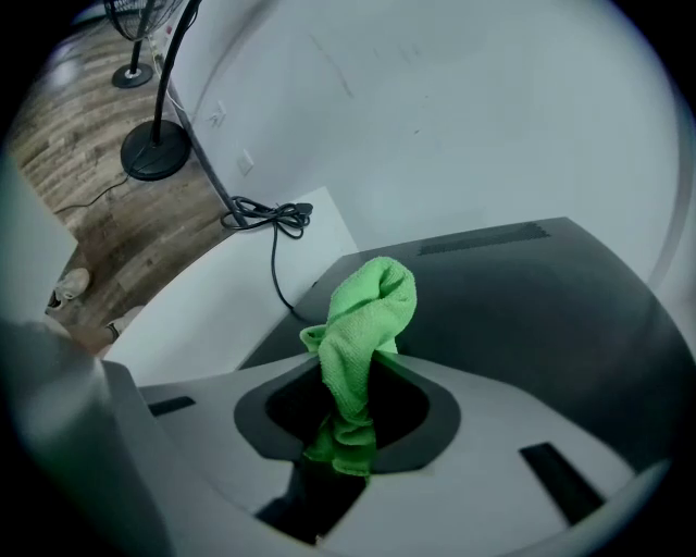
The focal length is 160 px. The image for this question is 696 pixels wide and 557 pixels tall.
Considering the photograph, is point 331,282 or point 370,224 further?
point 370,224

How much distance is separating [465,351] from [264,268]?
28.9cm

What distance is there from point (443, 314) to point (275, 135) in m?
0.713

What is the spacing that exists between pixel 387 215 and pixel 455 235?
0.287m

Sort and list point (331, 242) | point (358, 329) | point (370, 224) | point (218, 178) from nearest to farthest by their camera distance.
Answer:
point (358, 329) → point (331, 242) → point (370, 224) → point (218, 178)

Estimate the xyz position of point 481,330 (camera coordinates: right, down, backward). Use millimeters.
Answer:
(100, 43, -105)

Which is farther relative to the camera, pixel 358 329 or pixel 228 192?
pixel 228 192

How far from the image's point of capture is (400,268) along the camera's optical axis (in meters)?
0.110

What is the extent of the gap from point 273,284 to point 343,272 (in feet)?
0.427

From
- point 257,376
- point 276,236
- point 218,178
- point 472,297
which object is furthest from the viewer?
point 218,178

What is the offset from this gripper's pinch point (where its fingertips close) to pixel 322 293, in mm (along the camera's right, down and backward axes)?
(-44, -21, -173)

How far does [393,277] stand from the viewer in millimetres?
108

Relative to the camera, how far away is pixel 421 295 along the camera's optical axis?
0.172m

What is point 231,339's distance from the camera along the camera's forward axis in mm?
201

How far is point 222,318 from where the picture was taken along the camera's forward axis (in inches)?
7.73

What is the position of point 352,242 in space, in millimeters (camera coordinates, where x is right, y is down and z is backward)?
(3, -97, -485)

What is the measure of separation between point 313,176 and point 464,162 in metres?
0.463

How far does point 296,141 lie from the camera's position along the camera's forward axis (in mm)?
447

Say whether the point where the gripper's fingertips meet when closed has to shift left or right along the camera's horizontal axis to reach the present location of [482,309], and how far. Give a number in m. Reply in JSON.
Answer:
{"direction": "right", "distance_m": 0.120}

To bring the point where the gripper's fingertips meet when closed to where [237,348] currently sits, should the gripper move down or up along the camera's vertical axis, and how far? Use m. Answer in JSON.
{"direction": "down", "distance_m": 0.059}

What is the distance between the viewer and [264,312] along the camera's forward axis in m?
0.252

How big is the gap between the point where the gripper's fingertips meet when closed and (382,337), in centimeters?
3.0

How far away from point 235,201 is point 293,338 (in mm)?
206

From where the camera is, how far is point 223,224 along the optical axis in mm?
203

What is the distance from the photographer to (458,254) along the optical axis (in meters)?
0.203

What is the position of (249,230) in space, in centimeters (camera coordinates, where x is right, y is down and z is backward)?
(-16.9, -7.4, -24.2)

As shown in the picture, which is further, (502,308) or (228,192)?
(228,192)
